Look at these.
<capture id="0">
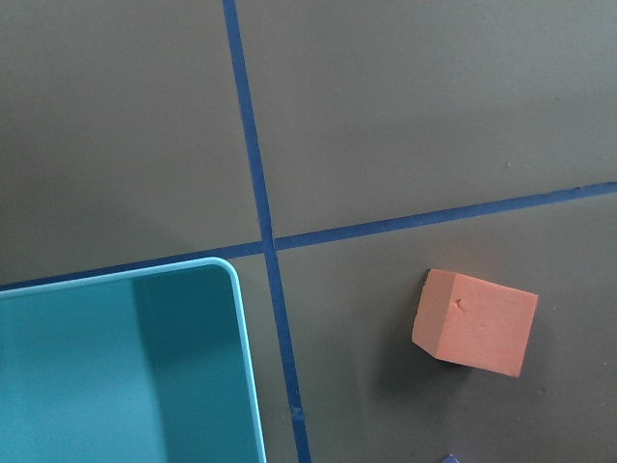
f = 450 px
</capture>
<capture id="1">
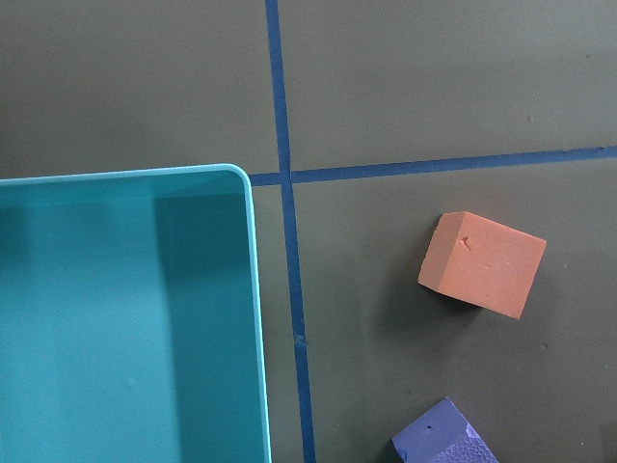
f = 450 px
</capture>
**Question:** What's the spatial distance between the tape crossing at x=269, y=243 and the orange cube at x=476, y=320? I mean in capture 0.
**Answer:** Approx. 16.4 cm.

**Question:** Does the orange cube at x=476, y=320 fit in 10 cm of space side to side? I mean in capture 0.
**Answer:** Yes.

